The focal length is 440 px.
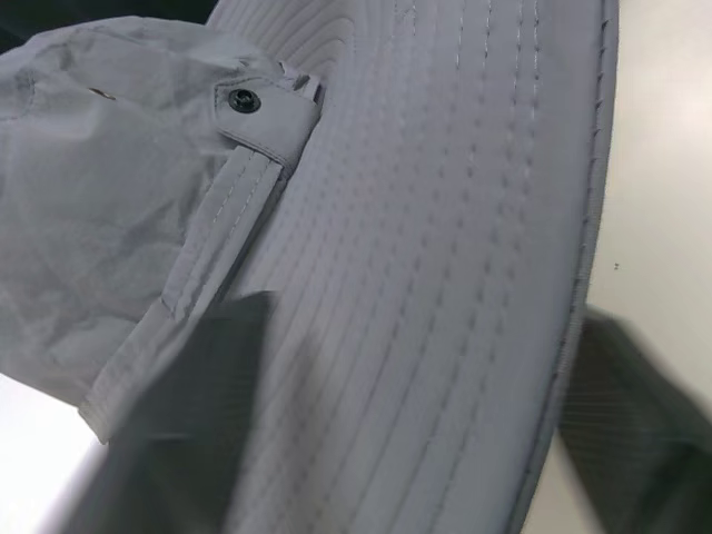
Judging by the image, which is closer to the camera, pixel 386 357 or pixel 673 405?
pixel 673 405

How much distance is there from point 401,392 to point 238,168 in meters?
0.09

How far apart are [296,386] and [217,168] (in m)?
0.07

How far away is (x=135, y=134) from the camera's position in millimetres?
132

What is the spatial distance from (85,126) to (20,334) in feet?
0.21

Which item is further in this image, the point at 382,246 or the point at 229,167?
the point at 229,167

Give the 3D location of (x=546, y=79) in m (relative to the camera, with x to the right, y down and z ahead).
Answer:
(0.032, -0.032, 0.073)

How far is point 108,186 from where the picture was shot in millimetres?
128

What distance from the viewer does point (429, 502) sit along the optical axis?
0.07 meters

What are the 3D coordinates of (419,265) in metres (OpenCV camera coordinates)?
(0.014, -0.001, 0.094)

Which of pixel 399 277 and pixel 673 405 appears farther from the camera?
pixel 399 277

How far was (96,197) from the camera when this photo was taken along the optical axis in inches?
5.02

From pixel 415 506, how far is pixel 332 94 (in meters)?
0.13

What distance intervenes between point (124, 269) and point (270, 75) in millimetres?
83

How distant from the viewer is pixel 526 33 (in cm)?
7.6

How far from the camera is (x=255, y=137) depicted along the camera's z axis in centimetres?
13.9

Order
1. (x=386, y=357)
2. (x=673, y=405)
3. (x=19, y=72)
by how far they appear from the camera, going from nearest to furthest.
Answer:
(x=673, y=405) < (x=386, y=357) < (x=19, y=72)

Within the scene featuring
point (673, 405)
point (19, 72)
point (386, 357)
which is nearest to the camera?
point (673, 405)

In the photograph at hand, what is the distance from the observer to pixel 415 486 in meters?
0.07

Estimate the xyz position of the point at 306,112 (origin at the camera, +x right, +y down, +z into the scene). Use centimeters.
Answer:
(-1.7, -5.3, 14.9)

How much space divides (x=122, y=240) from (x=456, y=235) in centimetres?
9.6

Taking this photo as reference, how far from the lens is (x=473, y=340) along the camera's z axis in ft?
0.25

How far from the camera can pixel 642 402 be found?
0.07 meters
